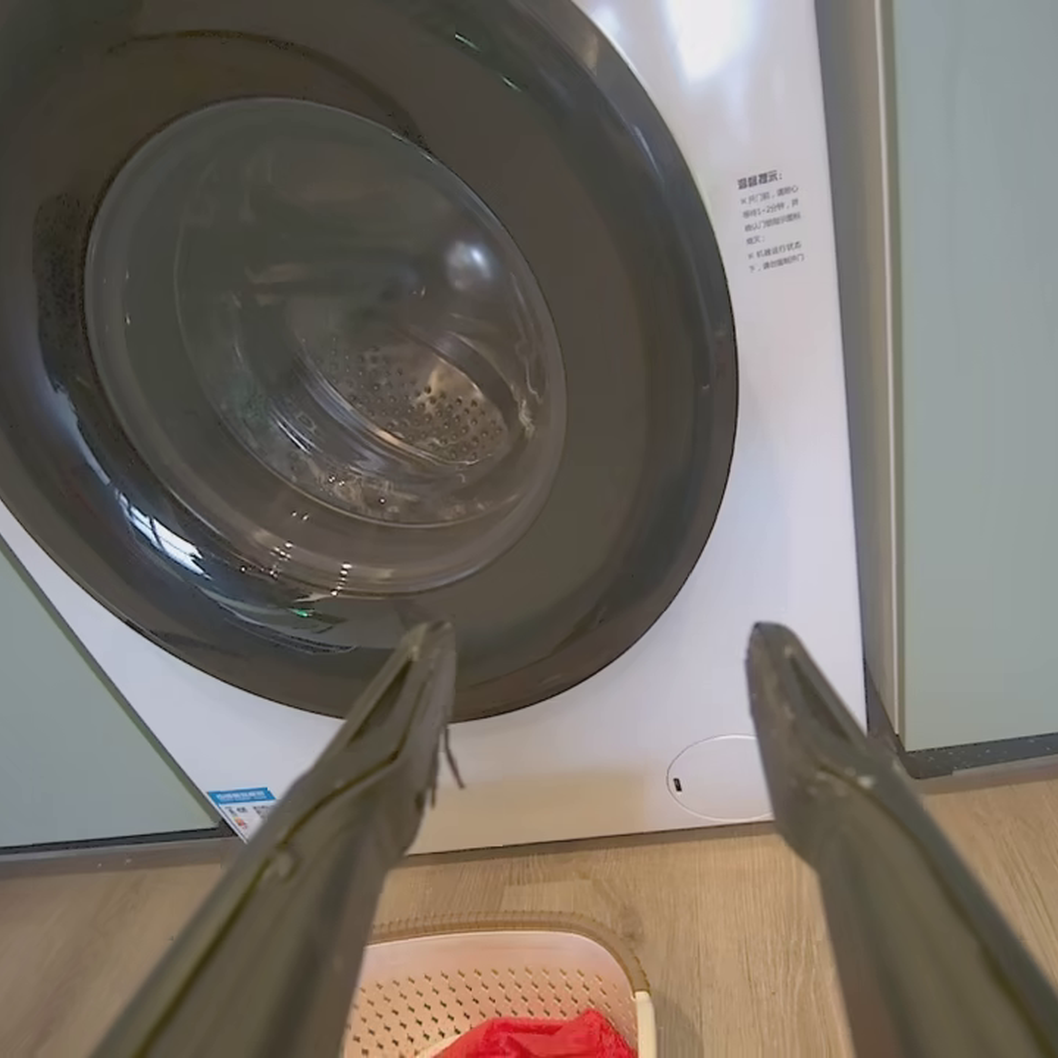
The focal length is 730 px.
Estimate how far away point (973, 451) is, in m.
0.458
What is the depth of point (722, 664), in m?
0.539
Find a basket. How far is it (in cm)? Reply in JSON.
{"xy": [462, 972], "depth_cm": 50.5}
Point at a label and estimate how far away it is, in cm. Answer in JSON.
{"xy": [769, 193], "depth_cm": 38.1}
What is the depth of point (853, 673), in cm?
53.9
